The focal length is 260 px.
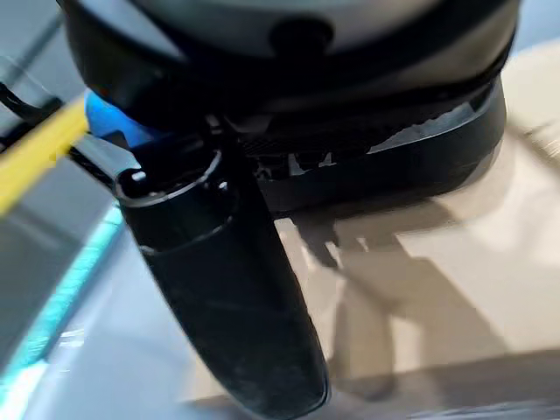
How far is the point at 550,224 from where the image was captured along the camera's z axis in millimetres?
124

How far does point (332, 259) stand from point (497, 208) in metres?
0.093

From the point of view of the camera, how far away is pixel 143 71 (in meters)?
0.047

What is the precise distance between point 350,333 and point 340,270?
0.037 metres

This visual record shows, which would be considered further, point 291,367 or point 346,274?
point 346,274

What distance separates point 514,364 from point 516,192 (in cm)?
8.8

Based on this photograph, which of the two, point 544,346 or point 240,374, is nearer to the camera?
point 240,374

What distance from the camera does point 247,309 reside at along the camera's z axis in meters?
0.066

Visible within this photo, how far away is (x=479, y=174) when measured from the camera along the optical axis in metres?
0.156

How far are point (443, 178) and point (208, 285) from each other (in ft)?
0.509

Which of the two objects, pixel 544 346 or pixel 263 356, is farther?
pixel 544 346

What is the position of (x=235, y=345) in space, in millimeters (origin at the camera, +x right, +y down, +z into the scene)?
(-12, 34, 70)

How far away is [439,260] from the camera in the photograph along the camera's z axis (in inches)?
5.54

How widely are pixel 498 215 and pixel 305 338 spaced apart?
130 millimetres

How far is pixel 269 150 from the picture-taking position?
7.3 cm

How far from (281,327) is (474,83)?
0.234 feet

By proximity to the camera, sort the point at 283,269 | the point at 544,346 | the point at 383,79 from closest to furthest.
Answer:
the point at 383,79 → the point at 283,269 → the point at 544,346

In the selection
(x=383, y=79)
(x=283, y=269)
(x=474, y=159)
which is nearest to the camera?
(x=383, y=79)

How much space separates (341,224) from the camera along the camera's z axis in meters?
0.182

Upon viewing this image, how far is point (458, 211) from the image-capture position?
149mm

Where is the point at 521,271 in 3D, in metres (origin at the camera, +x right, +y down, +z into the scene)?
(0.111, 0.024, 0.119)

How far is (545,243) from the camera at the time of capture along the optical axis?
0.121 m

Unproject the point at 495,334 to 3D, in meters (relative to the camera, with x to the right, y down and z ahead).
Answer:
(0.092, 0.049, 0.111)
